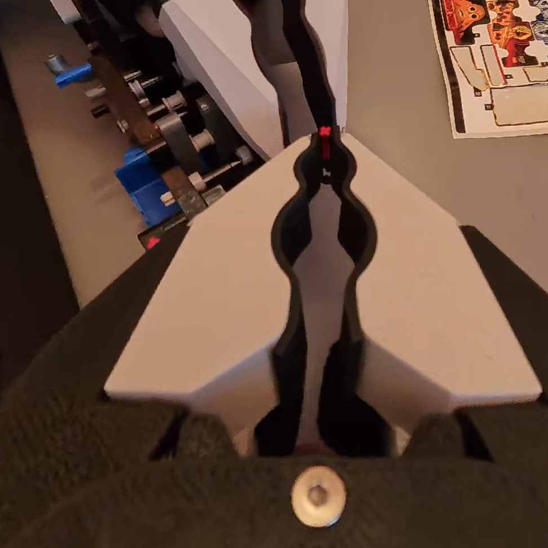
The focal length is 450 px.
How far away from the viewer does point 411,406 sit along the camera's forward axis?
72mm

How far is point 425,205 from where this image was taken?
0.314 ft

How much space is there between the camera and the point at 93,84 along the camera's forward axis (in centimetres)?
26.1

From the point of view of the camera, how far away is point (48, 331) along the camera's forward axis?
0.191 meters

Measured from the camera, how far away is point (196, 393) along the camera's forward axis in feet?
0.229

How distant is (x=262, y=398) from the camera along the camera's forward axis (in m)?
0.077

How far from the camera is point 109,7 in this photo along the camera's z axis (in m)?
0.165
